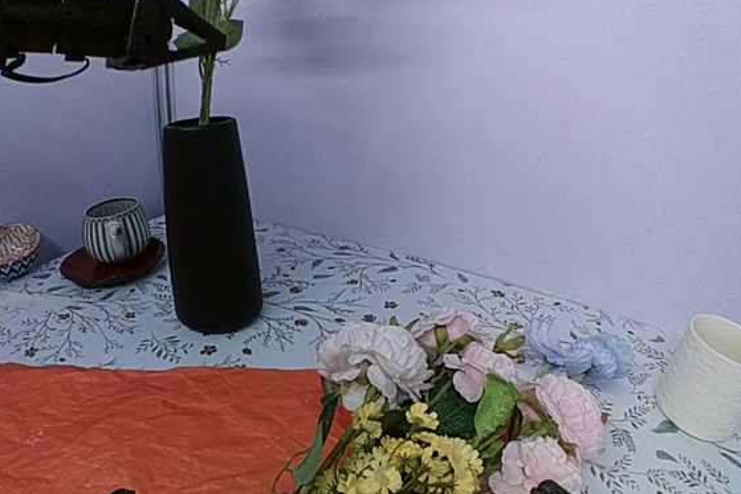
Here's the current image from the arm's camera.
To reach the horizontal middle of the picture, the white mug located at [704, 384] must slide left.
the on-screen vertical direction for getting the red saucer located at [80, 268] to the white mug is down
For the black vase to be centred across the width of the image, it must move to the right.
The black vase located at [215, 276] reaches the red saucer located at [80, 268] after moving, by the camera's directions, 24 centimetres left, 2 centimetres up and 14 centimetres forward.
